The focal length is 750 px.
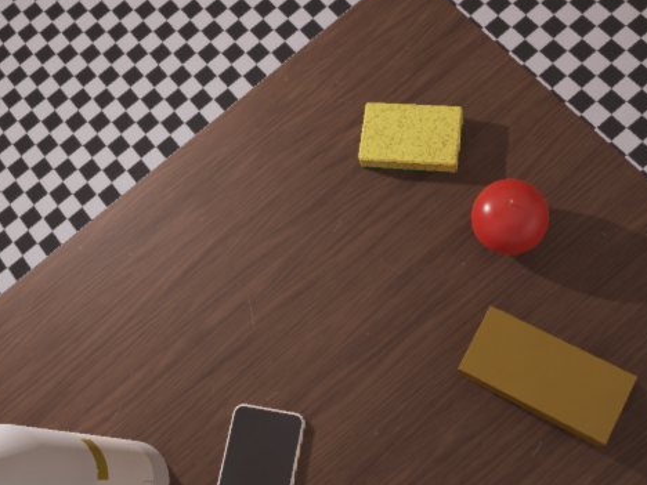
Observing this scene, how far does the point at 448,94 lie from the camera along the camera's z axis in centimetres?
86.3

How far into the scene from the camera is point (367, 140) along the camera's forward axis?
0.835m

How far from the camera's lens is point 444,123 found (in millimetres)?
822

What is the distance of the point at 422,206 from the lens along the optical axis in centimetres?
82.7

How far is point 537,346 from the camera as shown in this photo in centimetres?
71.6

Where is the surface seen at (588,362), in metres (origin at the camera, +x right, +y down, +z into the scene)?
(0.252, 0.115, 0.701)

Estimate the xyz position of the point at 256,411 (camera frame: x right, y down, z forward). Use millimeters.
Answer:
(-70, 177, 786)

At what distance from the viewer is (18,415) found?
2.780 feet

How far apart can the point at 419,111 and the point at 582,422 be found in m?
0.371

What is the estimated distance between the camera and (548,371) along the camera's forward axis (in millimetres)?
706

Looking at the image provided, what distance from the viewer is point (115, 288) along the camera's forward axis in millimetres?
872

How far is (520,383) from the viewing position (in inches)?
27.88

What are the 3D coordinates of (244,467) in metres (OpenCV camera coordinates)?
(-0.081, 0.232, 0.770)

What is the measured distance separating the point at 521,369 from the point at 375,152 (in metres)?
0.284
